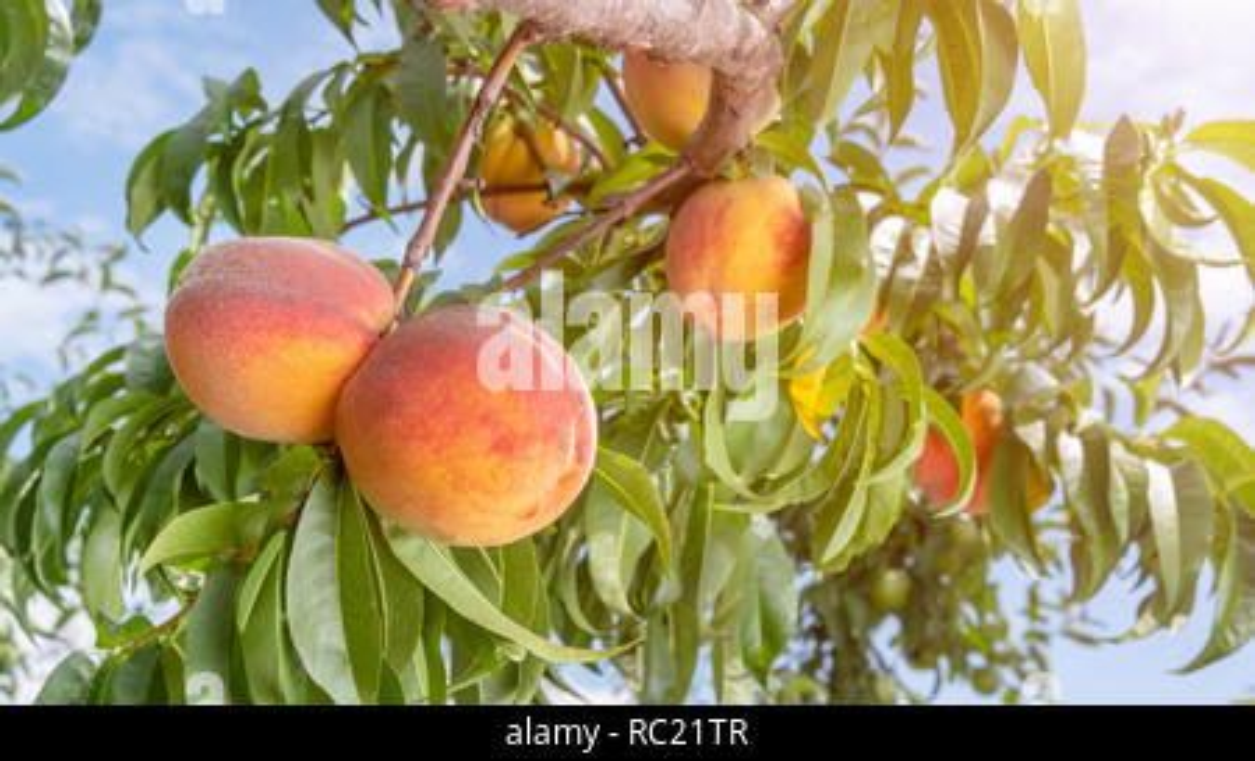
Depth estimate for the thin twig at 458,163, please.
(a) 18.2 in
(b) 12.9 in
a
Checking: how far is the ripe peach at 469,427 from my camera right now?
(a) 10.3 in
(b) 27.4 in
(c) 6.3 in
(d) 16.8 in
d
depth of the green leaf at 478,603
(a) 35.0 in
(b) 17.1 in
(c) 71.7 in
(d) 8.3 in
b
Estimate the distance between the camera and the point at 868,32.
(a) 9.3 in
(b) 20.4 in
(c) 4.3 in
b
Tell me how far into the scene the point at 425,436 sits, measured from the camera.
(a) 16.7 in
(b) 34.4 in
a
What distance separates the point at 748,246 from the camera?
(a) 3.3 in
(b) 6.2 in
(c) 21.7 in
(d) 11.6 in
c
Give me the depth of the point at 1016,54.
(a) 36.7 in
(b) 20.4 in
b
